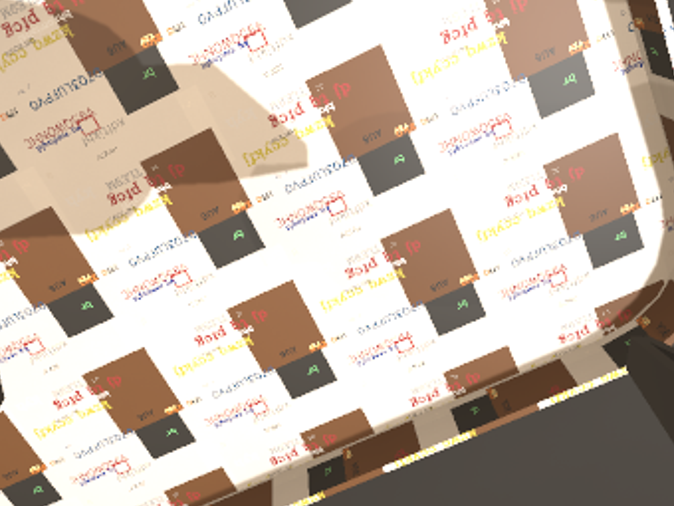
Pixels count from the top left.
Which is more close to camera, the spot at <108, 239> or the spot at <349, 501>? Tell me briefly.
It's the spot at <108, 239>.
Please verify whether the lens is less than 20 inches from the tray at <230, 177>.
Yes
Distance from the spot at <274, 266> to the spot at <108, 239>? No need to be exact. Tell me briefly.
About 2 inches apart.
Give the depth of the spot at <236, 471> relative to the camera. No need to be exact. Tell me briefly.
About 10 inches from the camera.
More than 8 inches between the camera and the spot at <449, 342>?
Yes
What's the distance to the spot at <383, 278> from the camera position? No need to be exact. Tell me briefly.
Roughly 9 inches.
